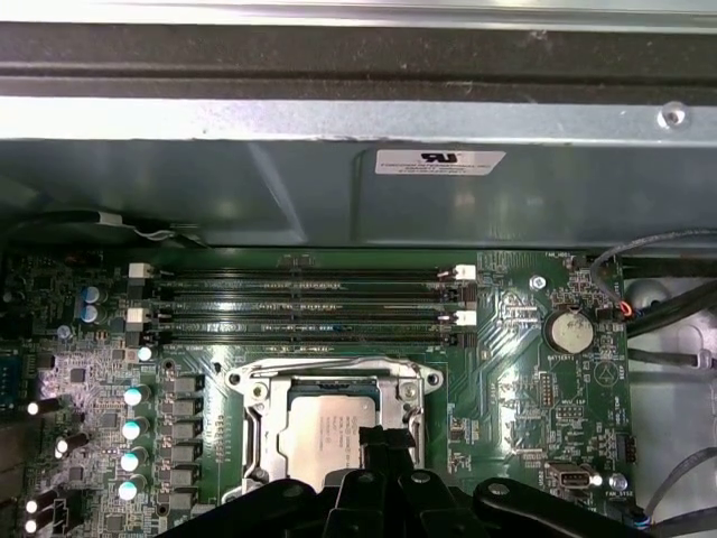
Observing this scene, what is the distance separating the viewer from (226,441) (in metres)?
0.207

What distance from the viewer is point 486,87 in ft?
0.229

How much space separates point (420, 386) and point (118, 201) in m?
0.147

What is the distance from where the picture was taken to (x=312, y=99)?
6.9 centimetres

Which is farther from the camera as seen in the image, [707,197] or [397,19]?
[707,197]

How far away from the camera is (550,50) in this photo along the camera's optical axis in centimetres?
6.9

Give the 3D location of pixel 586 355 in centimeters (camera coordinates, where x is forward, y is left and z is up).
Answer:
(21.4, -11.1, -3.9)

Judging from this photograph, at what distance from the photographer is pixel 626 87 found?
0.230 ft

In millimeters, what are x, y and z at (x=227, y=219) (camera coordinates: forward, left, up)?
(180, 53, 23)

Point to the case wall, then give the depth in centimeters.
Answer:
(336,202), 14.4 centimeters

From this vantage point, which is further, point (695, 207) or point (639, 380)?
point (639, 380)

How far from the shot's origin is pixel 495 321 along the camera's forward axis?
0.706 ft

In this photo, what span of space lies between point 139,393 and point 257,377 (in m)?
0.053

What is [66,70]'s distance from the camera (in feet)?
0.223

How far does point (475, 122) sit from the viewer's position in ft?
0.228

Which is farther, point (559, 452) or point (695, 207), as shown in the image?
point (559, 452)

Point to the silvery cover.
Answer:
(260, 432)

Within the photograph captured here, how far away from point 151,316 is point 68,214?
0.058m
